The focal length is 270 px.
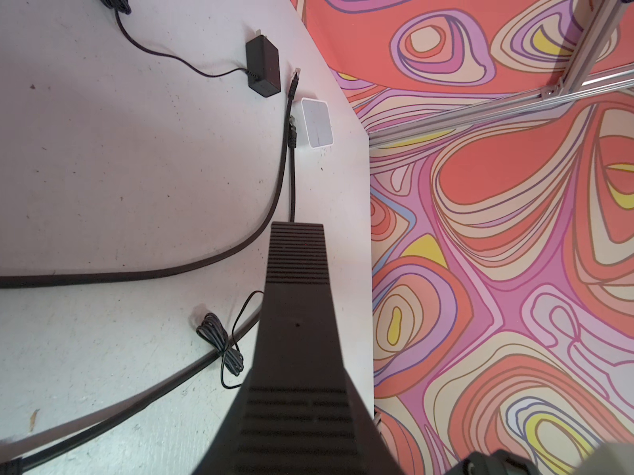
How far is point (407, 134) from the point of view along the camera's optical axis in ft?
2.642

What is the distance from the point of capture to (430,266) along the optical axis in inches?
28.66

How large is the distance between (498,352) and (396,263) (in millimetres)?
286

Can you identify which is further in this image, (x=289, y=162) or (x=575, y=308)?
(x=575, y=308)

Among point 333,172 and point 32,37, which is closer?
point 32,37

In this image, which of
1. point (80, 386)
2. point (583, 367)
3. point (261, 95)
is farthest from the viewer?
point (583, 367)

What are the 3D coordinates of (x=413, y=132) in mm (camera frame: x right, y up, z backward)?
(279, 289, -798)

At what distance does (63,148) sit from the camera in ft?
0.483

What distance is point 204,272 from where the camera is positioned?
9.35 inches

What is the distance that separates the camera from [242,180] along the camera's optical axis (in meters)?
0.290

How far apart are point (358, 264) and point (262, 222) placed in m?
0.365

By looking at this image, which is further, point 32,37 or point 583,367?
point 583,367

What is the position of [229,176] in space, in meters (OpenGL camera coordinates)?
(-0.093, 0.060, -0.271)

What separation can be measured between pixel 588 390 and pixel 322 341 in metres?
0.760

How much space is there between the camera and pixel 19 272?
129 mm

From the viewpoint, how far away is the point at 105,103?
16.9 cm

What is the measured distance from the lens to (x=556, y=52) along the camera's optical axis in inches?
22.92

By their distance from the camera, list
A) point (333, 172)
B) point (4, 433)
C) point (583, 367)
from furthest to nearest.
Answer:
1. point (583, 367)
2. point (333, 172)
3. point (4, 433)

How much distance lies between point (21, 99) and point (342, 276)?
47.9 cm

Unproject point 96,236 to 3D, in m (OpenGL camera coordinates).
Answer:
(-0.143, 0.001, -0.161)

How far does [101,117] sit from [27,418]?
169 millimetres

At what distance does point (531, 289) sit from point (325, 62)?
638mm

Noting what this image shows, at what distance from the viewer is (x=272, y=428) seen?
5.4 centimetres
